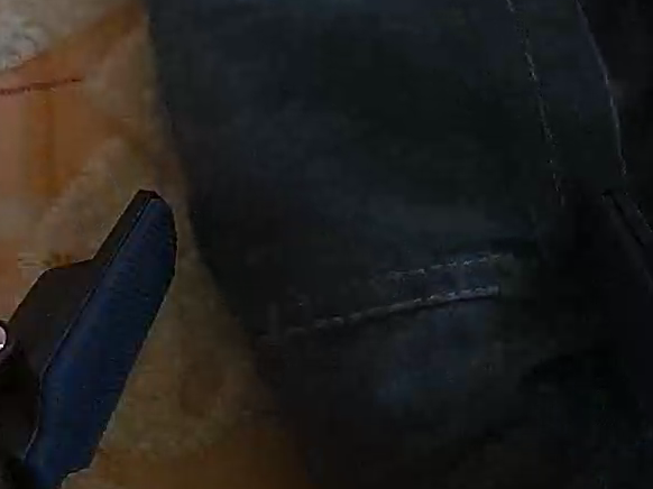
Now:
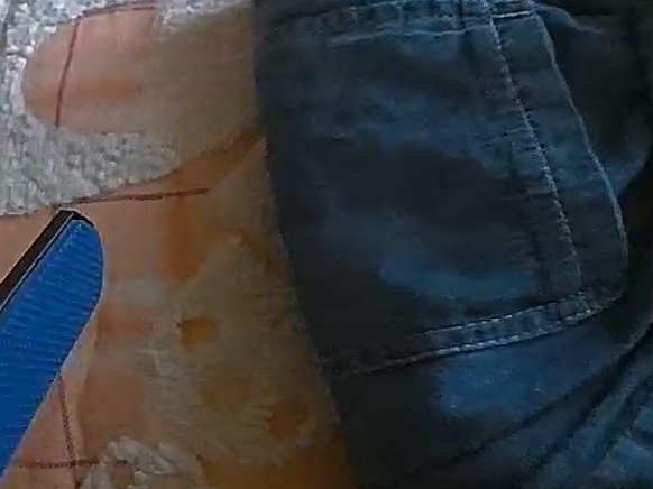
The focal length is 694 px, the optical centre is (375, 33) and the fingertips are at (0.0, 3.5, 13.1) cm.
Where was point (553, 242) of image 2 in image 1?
[536, 153]
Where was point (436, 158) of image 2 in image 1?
[377, 31]
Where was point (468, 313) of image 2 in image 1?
[432, 251]
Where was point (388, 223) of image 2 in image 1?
[318, 122]
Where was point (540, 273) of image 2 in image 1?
[522, 197]
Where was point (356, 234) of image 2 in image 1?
[276, 137]
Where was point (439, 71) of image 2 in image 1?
out of view
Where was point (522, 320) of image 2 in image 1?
[501, 264]
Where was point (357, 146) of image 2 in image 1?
[270, 14]
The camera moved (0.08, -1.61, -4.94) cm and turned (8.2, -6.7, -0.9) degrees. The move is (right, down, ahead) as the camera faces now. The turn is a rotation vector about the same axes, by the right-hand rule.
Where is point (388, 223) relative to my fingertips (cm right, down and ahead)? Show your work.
Match in image 1: (318, 122)
Lens distortion: small
Corrected for the turn = (318, 122) rotated by (-8.2, 6.7, 0.9) degrees = (397, 225)
Parallax in x = 397 − 388 = 9 px, too small to triangulate
Depth ≈ 16.0 cm
Right of the camera = (x − centre x) × depth ÷ focal length = (388 − 375) × 16.0 ÷ 694 = 0.3 cm
Down from the camera = (y − centre y) × depth ÷ focal length = (223 − 33) × 16.0 ÷ 694 = 4.4 cm
From the fingertips = (right, down, depth) − fingertips = (0.3, 4.4, 16.0) − (0.0, 3.5, 13.1) = (0.3, 0.9, 2.9) cm
Would the fingertips close on that exact spot? no
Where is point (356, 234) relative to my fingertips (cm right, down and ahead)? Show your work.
Match in image 1: (276, 137)
Lens distortion: small
Corrected for the turn = (276, 137) rotated by (-8.2, 6.7, 0.9) degrees = (354, 239)
Parallax in y = 239 − 234 = 5 px, too small to triangulate
Depth ≈ 16.0 cm
Right of the camera ≈ -0.4 cm
Down from the camera ≈ 4.8 cm
From the fingertips = (right, down, depth) − fingertips = (-0.4, 4.8, 16.0) − (0.0, 3.5, 13.1) = (-0.4, 1.3, 2.9) cm
Would the fingertips close on that exact spot? no
